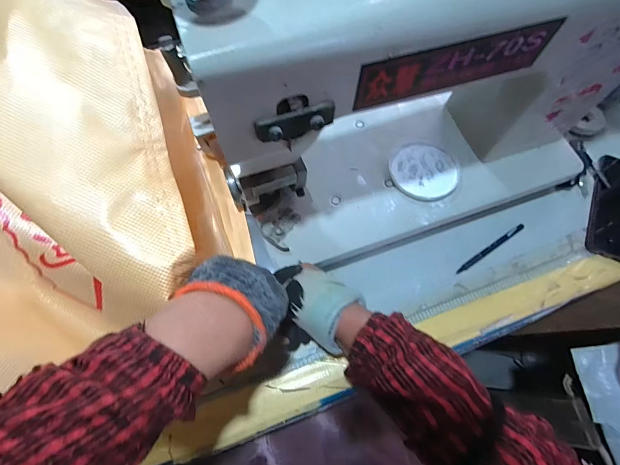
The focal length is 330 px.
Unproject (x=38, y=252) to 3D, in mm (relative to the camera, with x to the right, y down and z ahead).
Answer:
(-245, 18, 299)

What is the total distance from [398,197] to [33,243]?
0.387m

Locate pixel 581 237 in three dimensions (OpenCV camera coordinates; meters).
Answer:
(0.382, 0.007, 0.466)

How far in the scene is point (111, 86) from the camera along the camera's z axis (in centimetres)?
29.3

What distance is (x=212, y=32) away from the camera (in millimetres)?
191

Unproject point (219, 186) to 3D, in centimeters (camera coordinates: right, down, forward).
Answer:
(-11.4, -5.8, 41.7)

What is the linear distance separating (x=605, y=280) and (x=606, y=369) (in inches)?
8.90

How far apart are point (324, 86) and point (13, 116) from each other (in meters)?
0.251

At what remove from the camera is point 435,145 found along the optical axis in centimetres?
45.5

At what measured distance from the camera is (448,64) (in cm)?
25.0

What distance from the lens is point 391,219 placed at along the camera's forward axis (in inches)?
16.37

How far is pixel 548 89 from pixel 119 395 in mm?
442

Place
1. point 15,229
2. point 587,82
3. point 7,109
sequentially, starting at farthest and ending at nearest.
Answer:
point 587,82
point 15,229
point 7,109

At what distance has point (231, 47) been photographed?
0.191 meters

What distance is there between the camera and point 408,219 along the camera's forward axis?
41.7 cm

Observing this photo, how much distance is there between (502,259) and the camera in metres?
0.455

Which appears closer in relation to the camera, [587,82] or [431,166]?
[587,82]

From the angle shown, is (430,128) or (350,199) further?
(430,128)

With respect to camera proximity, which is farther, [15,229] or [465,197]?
[465,197]

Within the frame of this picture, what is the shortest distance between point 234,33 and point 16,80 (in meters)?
0.217

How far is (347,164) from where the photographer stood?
44.4 centimetres

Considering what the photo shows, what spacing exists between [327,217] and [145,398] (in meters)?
0.278

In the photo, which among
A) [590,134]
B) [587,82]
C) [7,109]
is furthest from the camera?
[590,134]
